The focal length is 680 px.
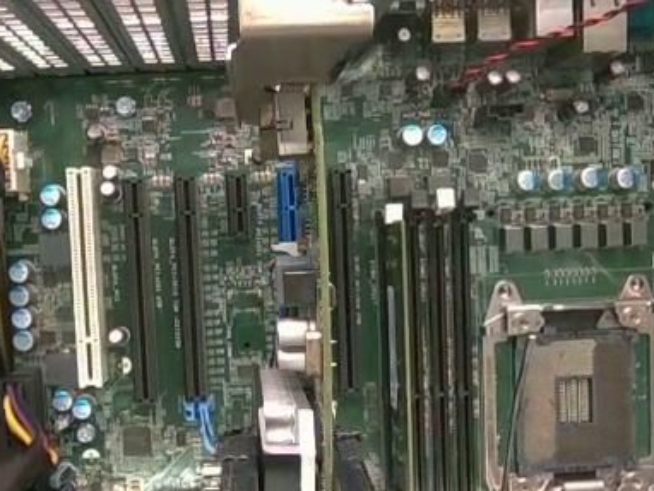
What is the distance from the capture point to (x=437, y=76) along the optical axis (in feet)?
0.919

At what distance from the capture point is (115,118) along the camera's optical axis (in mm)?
263

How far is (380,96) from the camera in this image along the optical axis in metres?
0.277

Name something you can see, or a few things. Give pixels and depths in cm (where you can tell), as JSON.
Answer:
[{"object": "motherboard", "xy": [202, 262], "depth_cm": 26.9}, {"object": "empty CPU socket", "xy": [576, 399], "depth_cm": 29.2}, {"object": "gpu", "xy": [290, 416]}]

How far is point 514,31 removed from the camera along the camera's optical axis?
27.8 cm

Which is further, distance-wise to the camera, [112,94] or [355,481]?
[112,94]

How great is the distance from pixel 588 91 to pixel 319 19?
20.4 centimetres

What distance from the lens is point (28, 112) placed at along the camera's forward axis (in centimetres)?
25.7

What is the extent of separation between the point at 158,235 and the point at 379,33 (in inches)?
4.70

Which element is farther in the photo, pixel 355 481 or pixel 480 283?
pixel 480 283

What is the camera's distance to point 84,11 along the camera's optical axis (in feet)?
0.605

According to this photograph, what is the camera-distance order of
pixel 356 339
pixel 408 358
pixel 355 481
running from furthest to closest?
pixel 356 339 > pixel 408 358 > pixel 355 481

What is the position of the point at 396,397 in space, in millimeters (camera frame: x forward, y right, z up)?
(271, 27, -60)

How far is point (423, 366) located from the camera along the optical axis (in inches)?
11.07

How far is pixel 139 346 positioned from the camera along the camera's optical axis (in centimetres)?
26.3

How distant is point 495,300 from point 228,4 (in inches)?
6.43

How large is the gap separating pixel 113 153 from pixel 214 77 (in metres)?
0.051

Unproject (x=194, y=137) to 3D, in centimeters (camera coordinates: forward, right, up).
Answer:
(26.8, -5.3, 4.3)
